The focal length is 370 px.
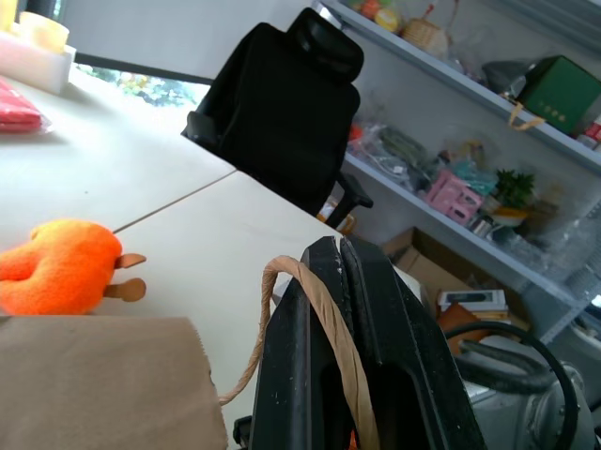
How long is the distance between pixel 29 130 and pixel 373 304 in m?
0.526

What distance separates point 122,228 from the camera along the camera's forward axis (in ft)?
1.295

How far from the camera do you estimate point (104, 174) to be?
1.506 feet

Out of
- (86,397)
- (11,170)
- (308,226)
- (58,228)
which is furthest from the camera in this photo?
(308,226)

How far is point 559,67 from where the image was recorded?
120.2cm

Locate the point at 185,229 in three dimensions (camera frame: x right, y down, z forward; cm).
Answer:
(-14.1, 0.4, 45.2)

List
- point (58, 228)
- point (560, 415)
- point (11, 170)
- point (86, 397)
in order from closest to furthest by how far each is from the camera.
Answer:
point (86, 397)
point (560, 415)
point (58, 228)
point (11, 170)

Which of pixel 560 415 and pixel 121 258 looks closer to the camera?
pixel 560 415

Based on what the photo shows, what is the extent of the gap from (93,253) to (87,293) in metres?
0.032

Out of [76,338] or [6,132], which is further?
[6,132]

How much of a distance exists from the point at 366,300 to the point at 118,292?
0.863 ft

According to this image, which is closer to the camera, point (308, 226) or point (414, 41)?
point (308, 226)

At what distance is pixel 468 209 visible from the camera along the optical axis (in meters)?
1.452

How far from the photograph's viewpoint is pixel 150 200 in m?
0.466

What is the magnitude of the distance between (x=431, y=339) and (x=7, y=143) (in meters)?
0.509

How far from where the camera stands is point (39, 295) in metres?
0.248

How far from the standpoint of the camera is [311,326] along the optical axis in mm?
61

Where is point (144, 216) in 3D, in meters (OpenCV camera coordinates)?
(-0.183, -0.012, 0.431)

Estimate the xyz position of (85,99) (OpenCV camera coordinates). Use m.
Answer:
(-0.357, -0.210, 0.607)

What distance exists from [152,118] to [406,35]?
108.3 centimetres

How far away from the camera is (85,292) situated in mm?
263

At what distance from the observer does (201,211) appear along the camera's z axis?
50.5 cm

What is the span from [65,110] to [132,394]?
55.1 cm
